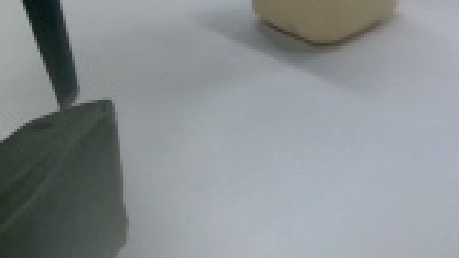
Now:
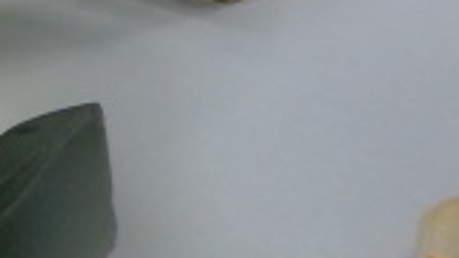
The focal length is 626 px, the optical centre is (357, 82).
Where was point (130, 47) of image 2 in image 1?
[224, 98]
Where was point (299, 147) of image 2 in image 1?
[410, 251]
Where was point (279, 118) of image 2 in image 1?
[386, 209]
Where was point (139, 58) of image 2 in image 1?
[233, 114]
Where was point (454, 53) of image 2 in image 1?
out of view
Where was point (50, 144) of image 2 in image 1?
on the gripper
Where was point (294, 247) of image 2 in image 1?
out of view
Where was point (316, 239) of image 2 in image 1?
out of view
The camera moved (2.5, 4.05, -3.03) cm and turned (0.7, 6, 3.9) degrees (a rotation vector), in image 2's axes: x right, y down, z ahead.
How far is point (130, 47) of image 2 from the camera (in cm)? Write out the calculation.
Same point in image 1: (224, 98)
Lens distortion: small
Without the rotation = (224, 98) rotated by (-0.7, -6, -3.9) degrees = (155, 118)
Parallax in y = 118 - 47 = 71 px
Pixels from centre = 118 - 82 = 36 px
Depth = (focal length * move down - pixels from centre * move ahead) / parallax = (626 * 4.05 - 36 * (-3.03)) / 71 = (2535.3 - (-109.08)) / 71 = 2644.38 / 71 = 37.2 cm
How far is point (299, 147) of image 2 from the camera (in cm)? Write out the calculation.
Same point in image 1: (410, 251)
Lens distortion: small
Without the rotation = (410, 251) rotated by (-0.7, -6, -3.9) degrees = (356, 257)
Parallax in y = 257 - 147 = 110 px
Pixels from centre = 257 - 82 = 175 px
Depth = (focal length * move down - pixels from centre * move ahead) / parallax = (626 * 4.05 - 175 * (-3.03)) / 110 = (2535.3 - (-530.25)) / 110 = 3065.55 / 110 = 27.9 cm
